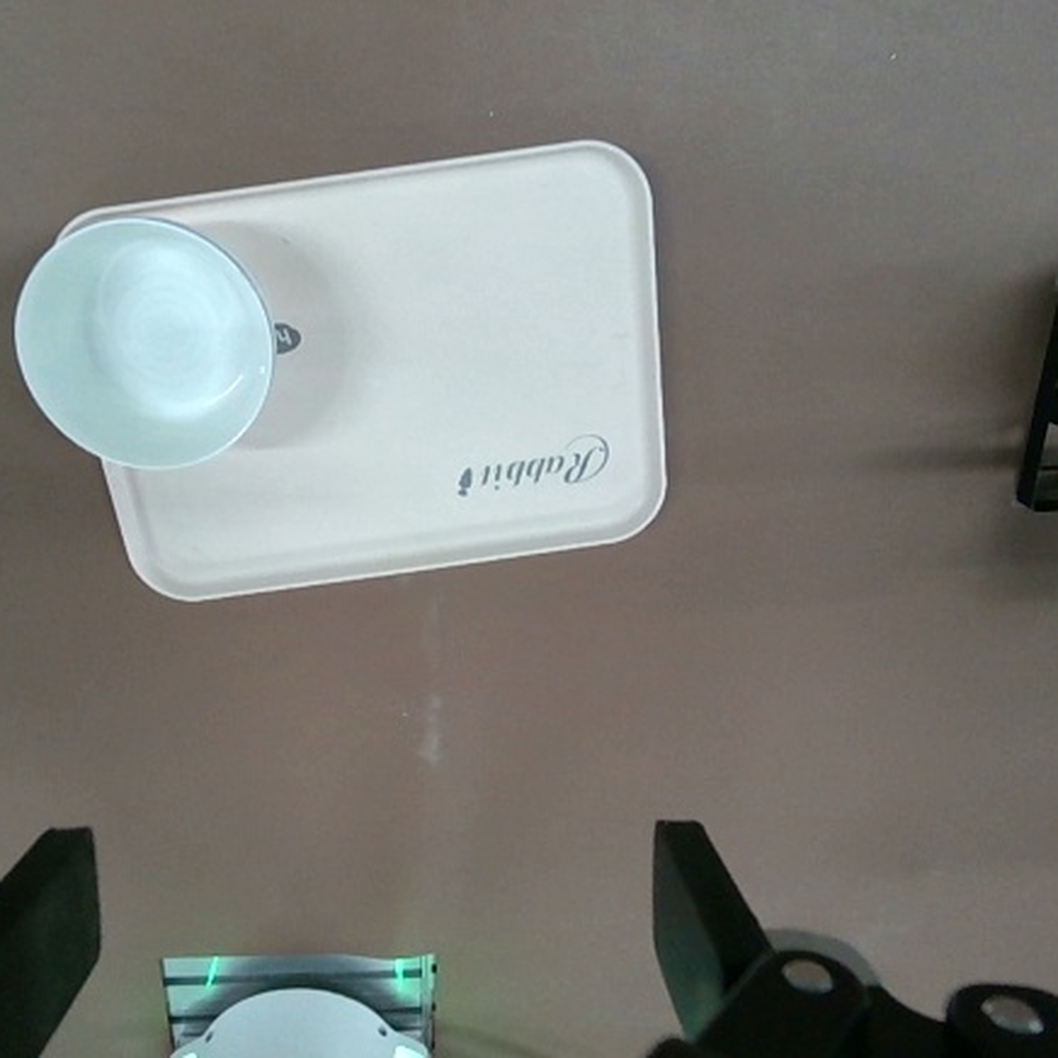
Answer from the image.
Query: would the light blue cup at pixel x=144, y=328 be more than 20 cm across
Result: nope
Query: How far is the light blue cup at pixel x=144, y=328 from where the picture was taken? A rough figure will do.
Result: 48 cm
